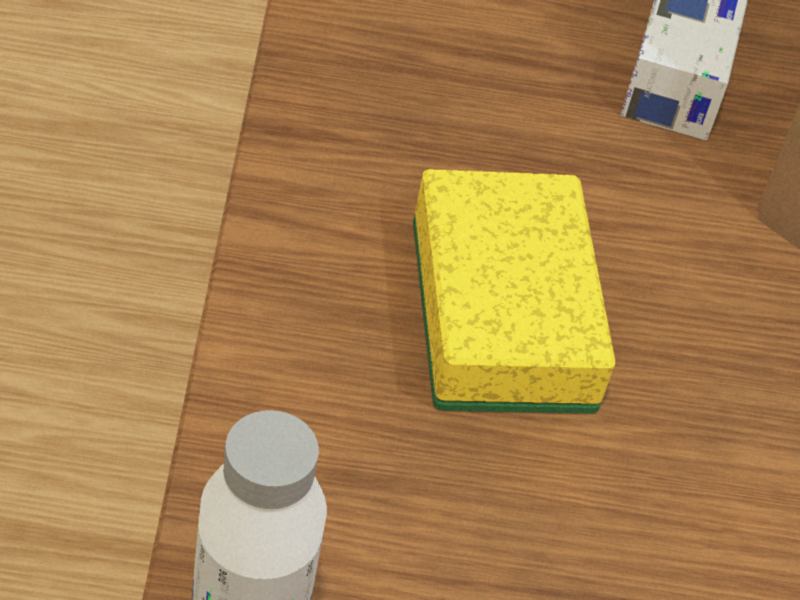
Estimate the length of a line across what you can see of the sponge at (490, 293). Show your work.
Physical size ≈ 7.4 cm
Edge pixels: (422, 301), (599, 282)
Apparent size = √((599 − 422)² + (301 − 282)²) = 178 px
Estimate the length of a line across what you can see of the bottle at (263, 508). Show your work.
Physical size ≈ 4.1 cm
Edge pixels: (201, 502), (325, 514)
Apparent size = √((325 − 201)² + (514 − 502)²) = 125 px
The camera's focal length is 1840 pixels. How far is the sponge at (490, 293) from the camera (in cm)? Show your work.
Distance from the camera = focal length × physical size ÷ apparent size = 1840 × 7.4 ÷ 178 = 76.5 cm
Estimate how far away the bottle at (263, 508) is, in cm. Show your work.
Distance from the camera = focal length × physical size ÷ apparent size = 1840 × 4.1 ÷ 125 = 60.4 cm
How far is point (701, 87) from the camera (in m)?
0.86
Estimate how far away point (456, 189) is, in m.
0.79
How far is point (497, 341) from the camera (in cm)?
73.7
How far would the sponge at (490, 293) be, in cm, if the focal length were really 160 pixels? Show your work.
Distance from the camera = focal length × physical size ÷ apparent size = 160 × 7.4 ÷ 178 = 6.7 cm
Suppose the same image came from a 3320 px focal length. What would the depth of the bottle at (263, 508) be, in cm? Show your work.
Distance from the camera = focal length × physical size ÷ apparent size = 3320 × 4.1 ÷ 125 = 108.9 cm
